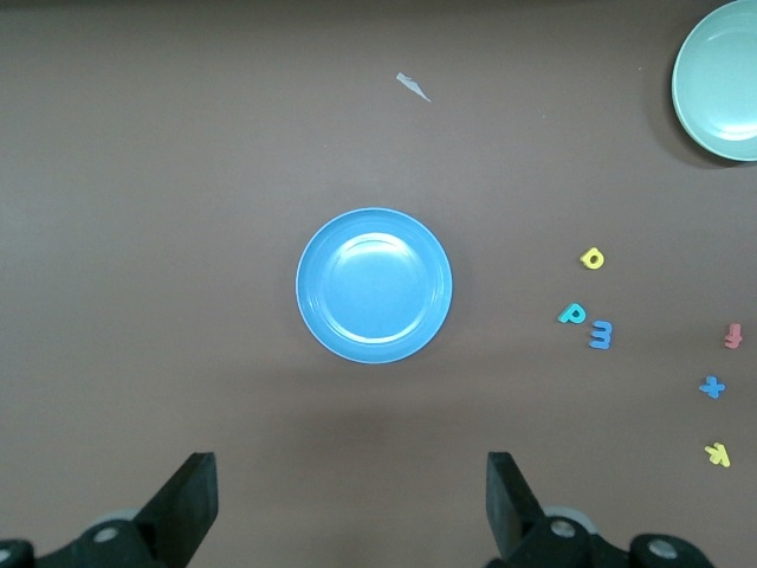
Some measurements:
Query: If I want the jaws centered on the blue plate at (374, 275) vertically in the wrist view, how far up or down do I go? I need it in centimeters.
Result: Looking through the wrist camera, the vertical separation between the gripper's forward line and the blue plate at (374, 275) is 4.2 centimeters up.
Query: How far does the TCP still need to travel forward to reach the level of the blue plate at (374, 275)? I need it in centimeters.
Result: In the pointing direction, the distance still to close between the jaws and the blue plate at (374, 275) is 43.7 centimeters.
